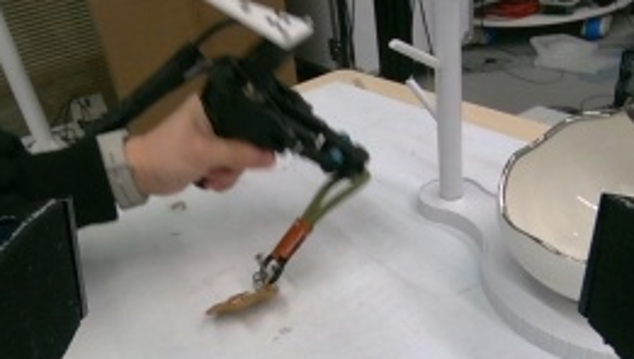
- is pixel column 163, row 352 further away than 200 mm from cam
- Yes
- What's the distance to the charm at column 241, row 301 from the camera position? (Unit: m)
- 0.399 m
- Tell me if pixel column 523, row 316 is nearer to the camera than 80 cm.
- Yes
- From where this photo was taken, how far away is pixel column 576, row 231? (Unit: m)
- 0.369 m
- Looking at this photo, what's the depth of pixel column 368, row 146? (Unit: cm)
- 62.4 cm
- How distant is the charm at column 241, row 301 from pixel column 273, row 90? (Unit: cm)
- 16.6 cm
